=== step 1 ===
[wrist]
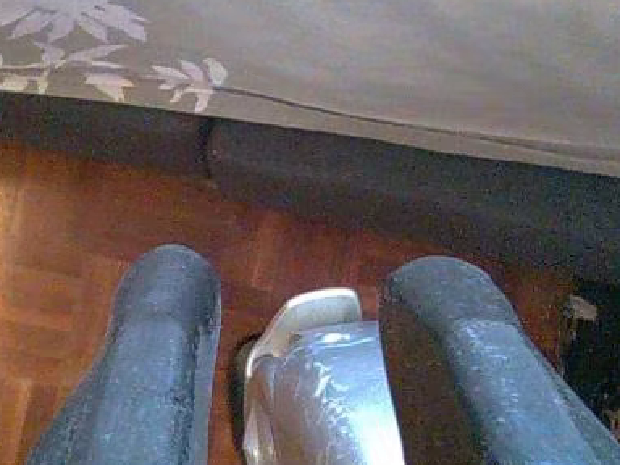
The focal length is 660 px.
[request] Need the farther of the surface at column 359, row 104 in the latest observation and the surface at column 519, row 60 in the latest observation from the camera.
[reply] surface at column 359, row 104 in the latest observation
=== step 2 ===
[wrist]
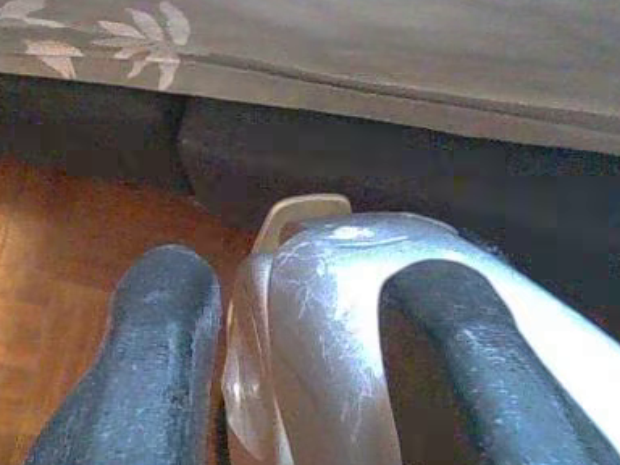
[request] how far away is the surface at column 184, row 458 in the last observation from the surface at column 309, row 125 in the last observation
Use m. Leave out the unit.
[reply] 0.246
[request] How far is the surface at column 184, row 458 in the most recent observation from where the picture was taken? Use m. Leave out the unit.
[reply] 0.059
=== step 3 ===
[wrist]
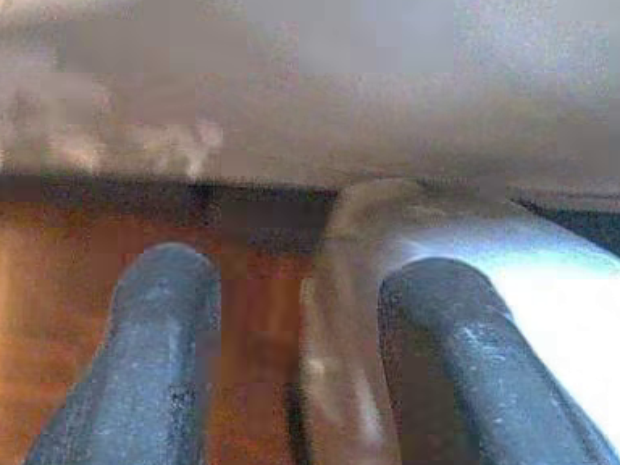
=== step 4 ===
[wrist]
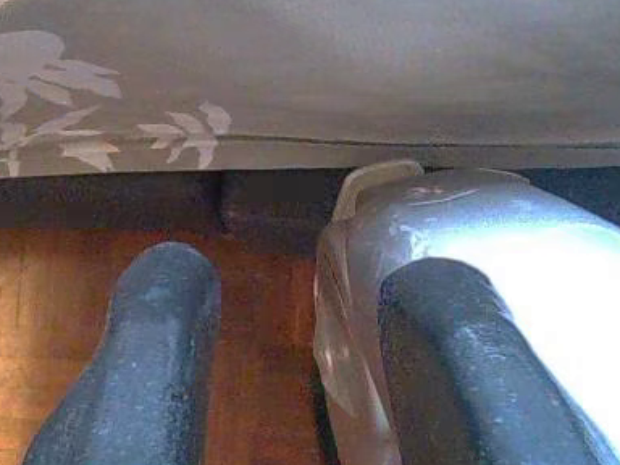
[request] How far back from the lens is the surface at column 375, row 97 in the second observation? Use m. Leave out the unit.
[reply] 0.256
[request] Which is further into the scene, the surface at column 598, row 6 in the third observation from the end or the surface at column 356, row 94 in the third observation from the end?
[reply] surface at column 356, row 94 in the third observation from the end
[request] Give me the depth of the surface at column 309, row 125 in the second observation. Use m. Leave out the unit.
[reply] 0.295
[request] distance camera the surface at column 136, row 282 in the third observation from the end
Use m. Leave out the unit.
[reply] 0.084
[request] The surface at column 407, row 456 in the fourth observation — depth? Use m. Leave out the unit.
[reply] 0.091
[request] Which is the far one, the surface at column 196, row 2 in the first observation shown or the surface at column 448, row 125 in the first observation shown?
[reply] surface at column 448, row 125 in the first observation shown
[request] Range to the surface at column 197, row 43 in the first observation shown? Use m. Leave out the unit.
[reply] 0.264
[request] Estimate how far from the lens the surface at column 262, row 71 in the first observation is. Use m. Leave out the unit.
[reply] 0.281
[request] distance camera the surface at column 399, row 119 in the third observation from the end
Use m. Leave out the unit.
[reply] 0.268
